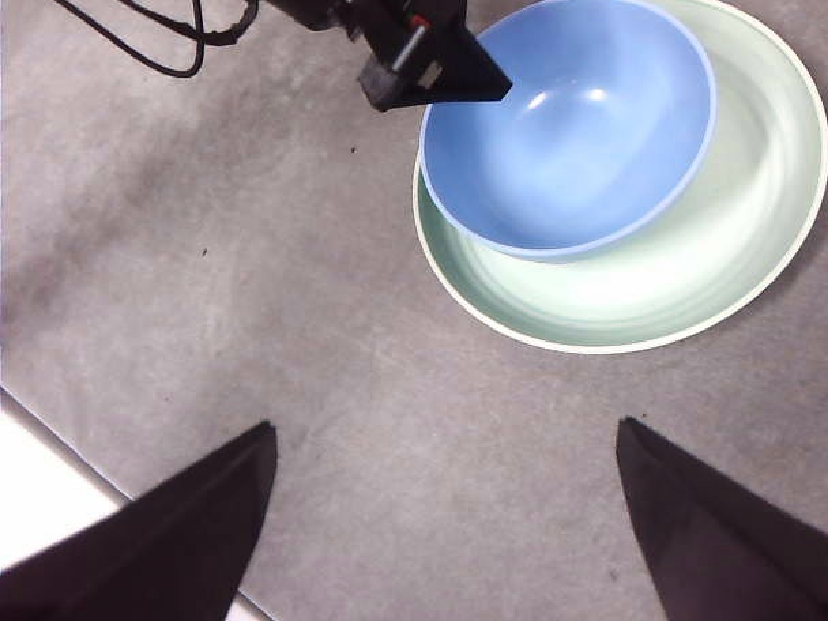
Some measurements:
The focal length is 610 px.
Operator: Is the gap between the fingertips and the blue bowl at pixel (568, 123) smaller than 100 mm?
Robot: No.
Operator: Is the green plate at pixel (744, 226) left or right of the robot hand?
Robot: Right.
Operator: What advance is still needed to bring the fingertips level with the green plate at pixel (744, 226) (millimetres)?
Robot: About 183 mm.
